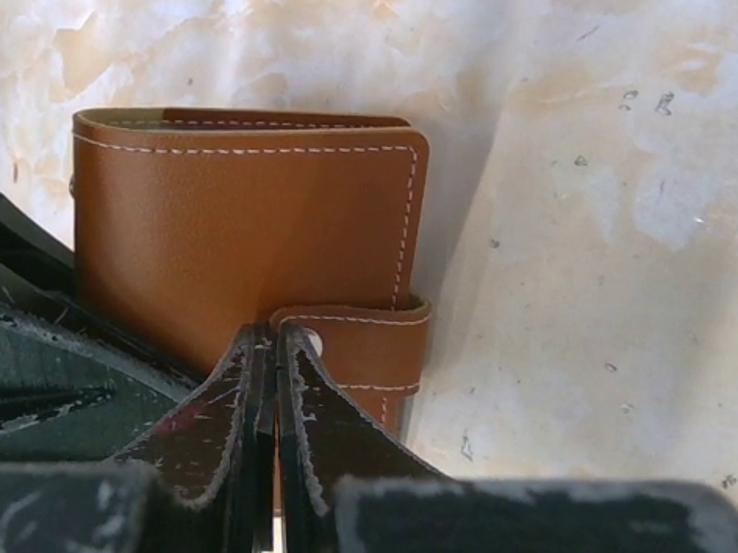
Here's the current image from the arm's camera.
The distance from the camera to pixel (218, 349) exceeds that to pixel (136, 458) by 74 mm.
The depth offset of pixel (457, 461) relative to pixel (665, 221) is 31 mm.
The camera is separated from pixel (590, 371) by 150 mm.
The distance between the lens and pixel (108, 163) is 128 mm.
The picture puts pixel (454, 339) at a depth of 168 mm.
